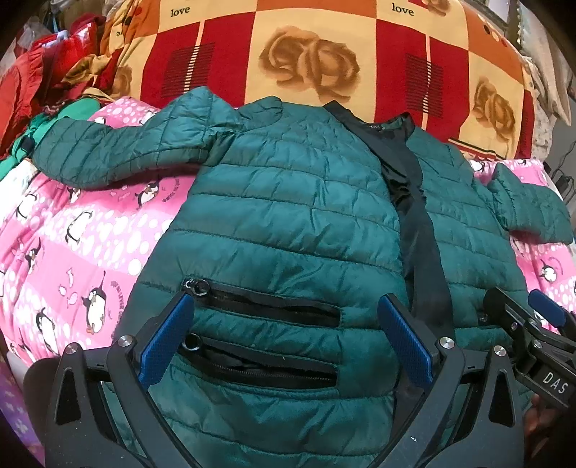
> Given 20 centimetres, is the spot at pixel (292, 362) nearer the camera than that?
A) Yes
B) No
A) Yes
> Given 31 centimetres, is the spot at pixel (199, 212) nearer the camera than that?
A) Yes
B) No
A) Yes
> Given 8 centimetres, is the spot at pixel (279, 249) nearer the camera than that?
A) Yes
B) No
B) No
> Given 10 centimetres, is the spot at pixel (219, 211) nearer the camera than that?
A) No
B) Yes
A) No
